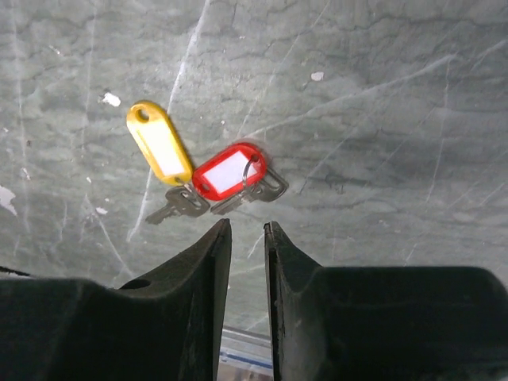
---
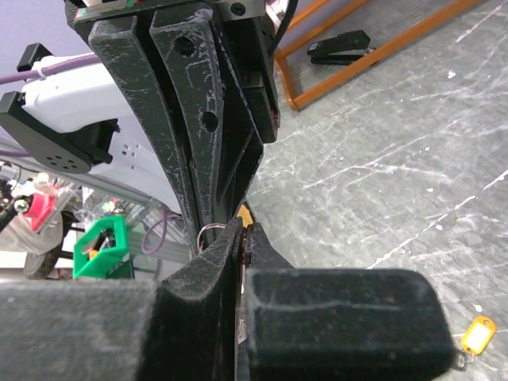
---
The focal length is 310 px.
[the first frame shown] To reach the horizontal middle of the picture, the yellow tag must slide right.
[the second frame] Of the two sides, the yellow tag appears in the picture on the right.
